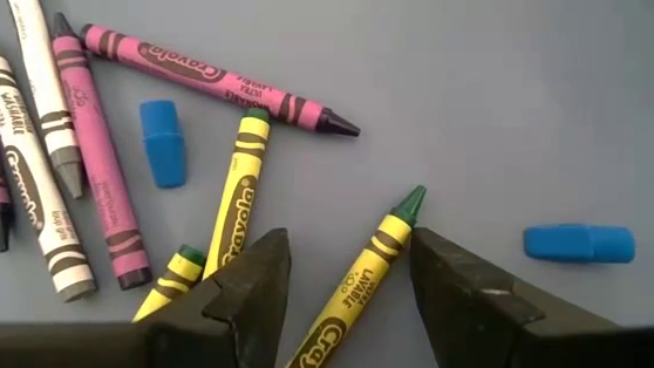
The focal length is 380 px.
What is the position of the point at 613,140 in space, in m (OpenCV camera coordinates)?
(0.091, -0.014, 0.123)

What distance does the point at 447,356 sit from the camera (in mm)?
84

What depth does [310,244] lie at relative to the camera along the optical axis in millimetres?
109

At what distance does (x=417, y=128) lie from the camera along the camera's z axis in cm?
12.1

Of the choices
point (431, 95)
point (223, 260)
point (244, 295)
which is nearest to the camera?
point (244, 295)

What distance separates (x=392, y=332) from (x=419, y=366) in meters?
0.011

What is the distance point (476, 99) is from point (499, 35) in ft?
0.086

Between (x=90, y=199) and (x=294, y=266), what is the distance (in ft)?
0.207

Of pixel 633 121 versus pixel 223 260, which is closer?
pixel 223 260

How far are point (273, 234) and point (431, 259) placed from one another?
1.58 inches

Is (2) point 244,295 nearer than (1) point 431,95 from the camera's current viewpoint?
Yes

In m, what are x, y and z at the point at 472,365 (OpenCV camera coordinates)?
(0.028, 0.035, 0.073)

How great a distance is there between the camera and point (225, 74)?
116mm

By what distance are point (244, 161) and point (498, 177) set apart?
0.251ft

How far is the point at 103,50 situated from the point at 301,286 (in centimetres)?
9.6

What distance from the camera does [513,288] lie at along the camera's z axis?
0.229 ft

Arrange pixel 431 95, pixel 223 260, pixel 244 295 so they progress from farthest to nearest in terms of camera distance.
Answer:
1. pixel 431 95
2. pixel 223 260
3. pixel 244 295

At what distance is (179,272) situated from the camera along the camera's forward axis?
0.099 m

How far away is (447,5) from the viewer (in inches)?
5.24

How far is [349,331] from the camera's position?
0.342ft

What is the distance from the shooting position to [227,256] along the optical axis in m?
0.101

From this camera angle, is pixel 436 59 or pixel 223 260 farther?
pixel 436 59

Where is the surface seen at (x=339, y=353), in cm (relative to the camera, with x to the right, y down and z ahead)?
(0.3, 4.6, 10.3)
